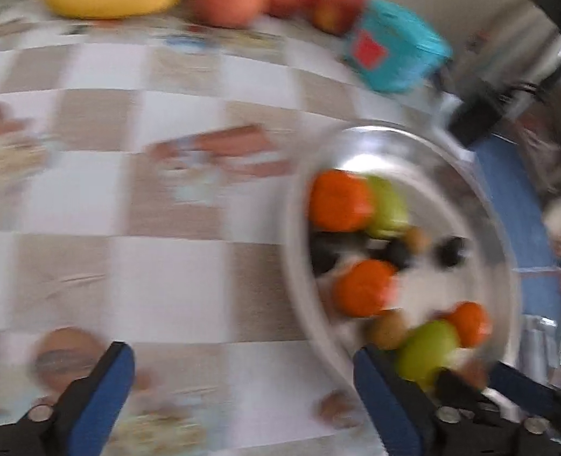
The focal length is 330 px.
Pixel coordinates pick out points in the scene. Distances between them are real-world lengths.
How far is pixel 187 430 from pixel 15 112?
251 mm

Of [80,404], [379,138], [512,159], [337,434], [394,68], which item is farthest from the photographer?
[512,159]

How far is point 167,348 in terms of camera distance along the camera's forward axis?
0.160m

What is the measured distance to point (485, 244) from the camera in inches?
10.68

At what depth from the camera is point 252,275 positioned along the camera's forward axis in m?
0.196

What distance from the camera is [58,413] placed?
0.057m

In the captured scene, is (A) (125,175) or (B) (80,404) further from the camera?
(A) (125,175)

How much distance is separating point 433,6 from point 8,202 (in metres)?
0.593

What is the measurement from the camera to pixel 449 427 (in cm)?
6.6

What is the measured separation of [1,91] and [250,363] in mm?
283

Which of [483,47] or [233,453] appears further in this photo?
[483,47]

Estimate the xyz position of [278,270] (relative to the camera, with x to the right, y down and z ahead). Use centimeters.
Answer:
(-0.1, 2.6, 20.3)

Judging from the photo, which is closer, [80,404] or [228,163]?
[80,404]

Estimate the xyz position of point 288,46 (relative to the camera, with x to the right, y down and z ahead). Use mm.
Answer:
(13, -191, 312)

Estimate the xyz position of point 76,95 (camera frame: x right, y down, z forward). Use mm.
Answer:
(-151, -106, 203)

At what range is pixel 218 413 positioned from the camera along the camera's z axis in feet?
0.507

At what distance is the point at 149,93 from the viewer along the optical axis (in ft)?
0.738

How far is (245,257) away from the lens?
0.653ft

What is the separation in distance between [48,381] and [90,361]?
0.028m

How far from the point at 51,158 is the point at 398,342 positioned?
0.256 m

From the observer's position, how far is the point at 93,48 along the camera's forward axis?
8.86 inches

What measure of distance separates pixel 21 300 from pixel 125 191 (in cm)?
9.2

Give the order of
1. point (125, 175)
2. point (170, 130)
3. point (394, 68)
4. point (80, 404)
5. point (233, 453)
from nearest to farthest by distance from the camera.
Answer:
1. point (80, 404)
2. point (233, 453)
3. point (125, 175)
4. point (170, 130)
5. point (394, 68)
